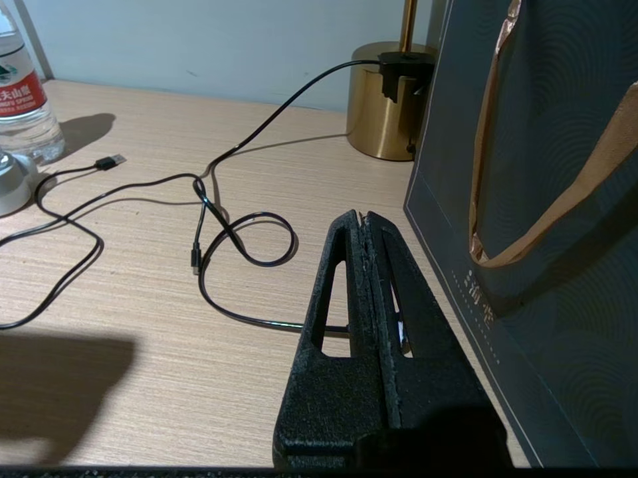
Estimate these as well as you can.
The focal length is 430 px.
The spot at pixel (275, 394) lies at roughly 28.9 cm from the camera.
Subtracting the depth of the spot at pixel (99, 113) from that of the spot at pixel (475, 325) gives -24.7 cm.
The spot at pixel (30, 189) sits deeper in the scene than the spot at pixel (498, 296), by 14.8 cm.
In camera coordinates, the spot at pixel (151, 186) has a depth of 45.3 cm.
